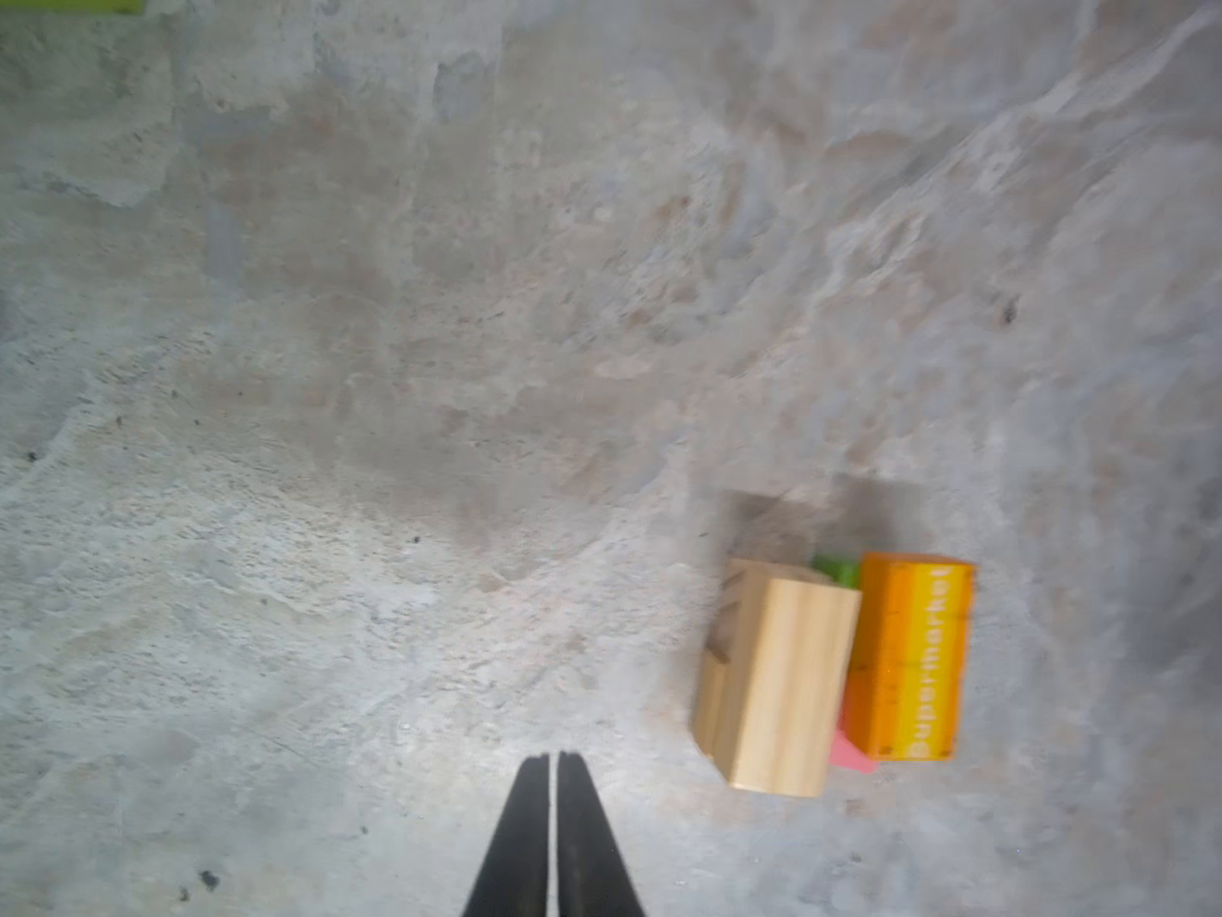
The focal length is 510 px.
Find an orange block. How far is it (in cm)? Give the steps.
Pixel: (906, 663)
Edge pixels: (895, 760), (919, 555)
Span in pixels = sqrt((919 - 895)^2 + (760 - 555)^2) = 206 px
Physical span: about 5.8 cm
Distance from the camera = focal length * physical span / span in pixels = 510 * 5.8 / 206 = 14.4 cm
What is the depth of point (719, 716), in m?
0.164
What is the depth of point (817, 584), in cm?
14.9
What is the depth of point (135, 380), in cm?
15.0
